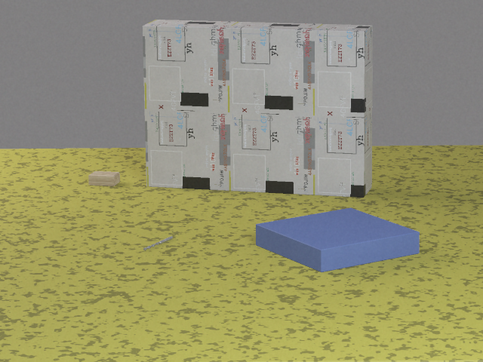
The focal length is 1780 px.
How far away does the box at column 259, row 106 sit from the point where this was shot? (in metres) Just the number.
2.16

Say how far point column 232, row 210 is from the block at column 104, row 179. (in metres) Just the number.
0.20

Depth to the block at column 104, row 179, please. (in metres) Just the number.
2.23

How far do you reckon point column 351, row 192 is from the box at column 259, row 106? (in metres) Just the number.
0.15

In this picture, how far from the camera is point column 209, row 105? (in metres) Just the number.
2.18

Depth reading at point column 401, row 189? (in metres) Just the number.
2.19

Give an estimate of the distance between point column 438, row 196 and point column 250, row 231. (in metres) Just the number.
0.28

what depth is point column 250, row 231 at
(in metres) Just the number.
2.01

